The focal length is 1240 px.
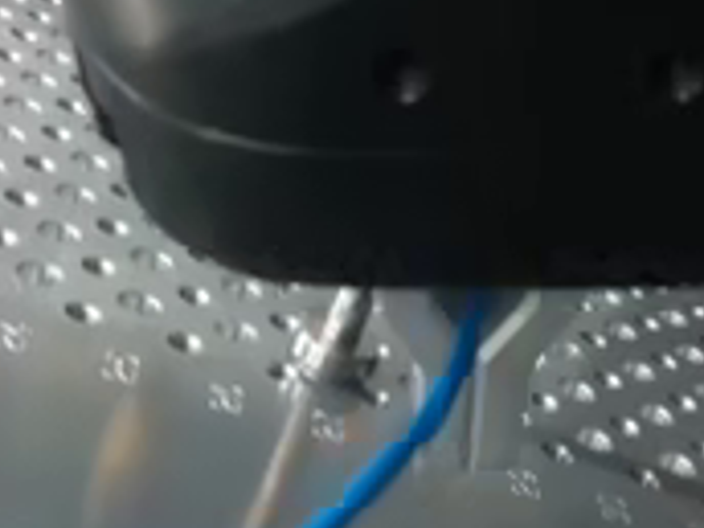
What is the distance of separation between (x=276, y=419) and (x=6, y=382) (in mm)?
49

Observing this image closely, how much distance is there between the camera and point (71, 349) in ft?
0.74

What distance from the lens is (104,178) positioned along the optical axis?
0.962 feet

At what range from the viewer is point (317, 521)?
0.670 ft

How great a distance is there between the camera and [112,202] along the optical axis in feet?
0.93

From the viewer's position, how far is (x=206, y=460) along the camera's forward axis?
0.21 metres

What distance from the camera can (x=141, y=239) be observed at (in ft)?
0.89

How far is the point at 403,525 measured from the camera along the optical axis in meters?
0.21

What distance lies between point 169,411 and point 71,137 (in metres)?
0.11

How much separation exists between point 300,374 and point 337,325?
0.01m

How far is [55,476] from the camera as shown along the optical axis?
0.19m

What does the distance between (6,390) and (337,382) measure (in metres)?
0.07

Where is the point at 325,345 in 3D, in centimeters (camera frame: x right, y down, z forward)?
(-0.5, 1.6, 24.7)

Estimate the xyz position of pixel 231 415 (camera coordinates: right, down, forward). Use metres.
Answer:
(-0.022, 0.027, 0.224)

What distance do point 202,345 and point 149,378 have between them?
1.9 cm

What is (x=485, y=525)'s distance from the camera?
221 millimetres

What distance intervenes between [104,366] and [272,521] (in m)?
0.05

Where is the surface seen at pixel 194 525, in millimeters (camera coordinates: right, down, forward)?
(-25, 41, 193)
